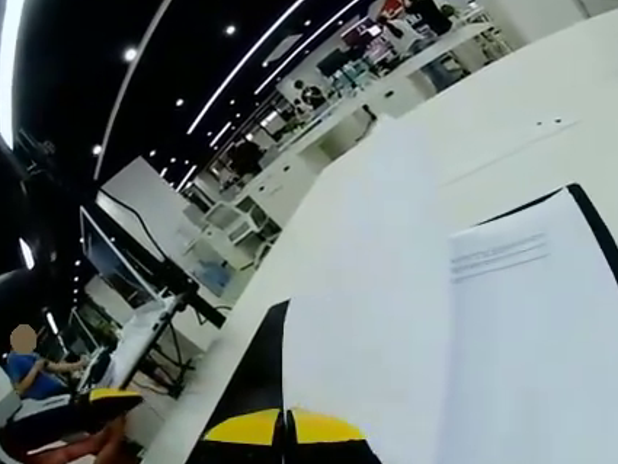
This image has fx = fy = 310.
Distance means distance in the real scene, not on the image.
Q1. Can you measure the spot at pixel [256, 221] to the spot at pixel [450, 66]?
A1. The actual distance between the spot at pixel [256, 221] and the spot at pixel [450, 66] is close to 358.8 centimeters.

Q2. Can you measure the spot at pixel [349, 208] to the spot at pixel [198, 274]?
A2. The actual distance between the spot at pixel [349, 208] and the spot at pixel [198, 274] is close to 366.3 centimeters.

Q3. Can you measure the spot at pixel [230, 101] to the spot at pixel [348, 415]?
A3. The actual distance between the spot at pixel [230, 101] and the spot at pixel [348, 415] is close to 621.3 centimeters.

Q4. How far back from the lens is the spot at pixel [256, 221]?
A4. The range from the camera to the spot at pixel [256, 221] is 328.2 centimeters.

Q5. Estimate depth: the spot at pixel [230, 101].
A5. In camera coordinates, the spot at pixel [230, 101] has a depth of 556.7 centimeters.

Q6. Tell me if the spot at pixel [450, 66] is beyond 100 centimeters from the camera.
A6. yes

